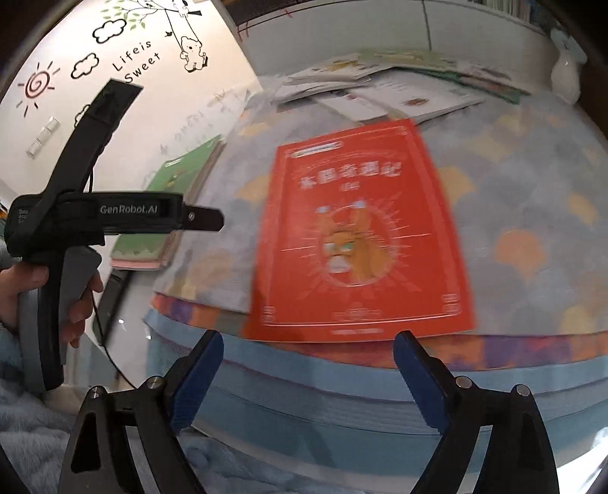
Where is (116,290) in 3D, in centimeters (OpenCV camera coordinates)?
(-30.5, 3.6, 28.0)

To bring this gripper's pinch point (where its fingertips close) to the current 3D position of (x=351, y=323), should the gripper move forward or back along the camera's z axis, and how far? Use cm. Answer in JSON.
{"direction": "forward", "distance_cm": 2.5}

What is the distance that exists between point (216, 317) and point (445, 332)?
0.180 metres

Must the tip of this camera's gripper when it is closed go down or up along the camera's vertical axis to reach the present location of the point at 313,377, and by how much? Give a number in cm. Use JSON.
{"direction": "down", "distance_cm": 3.8}

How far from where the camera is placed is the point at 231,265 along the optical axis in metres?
0.209

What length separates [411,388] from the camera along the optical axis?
8.5 centimetres

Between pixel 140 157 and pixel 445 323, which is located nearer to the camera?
pixel 445 323

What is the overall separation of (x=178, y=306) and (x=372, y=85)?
411 mm

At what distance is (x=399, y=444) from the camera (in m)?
0.108

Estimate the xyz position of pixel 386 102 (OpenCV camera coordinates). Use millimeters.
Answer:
(109, -228, 248)

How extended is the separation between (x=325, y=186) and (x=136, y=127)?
5.303ft

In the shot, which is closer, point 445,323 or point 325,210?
point 445,323

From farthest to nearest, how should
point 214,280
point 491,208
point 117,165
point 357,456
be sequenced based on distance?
point 117,165 → point 214,280 → point 491,208 → point 357,456

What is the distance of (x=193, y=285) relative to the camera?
215 mm

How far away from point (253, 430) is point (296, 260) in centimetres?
13.9

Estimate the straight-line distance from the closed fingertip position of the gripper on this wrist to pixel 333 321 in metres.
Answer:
0.034

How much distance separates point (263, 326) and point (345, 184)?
144 mm

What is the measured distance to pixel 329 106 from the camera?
27.9 cm

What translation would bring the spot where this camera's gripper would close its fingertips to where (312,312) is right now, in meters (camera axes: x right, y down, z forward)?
(0.003, -0.004, 0.037)

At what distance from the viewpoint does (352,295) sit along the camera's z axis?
16.2 centimetres

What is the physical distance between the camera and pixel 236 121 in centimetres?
36.3

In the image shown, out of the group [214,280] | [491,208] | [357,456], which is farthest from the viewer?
[214,280]

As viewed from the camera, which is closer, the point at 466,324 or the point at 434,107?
the point at 466,324

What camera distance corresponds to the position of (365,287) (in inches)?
6.36

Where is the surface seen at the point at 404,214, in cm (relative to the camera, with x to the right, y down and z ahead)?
(7.9, -4.4, 17.5)

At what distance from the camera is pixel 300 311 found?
0.556 ft

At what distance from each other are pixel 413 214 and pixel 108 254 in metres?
0.526
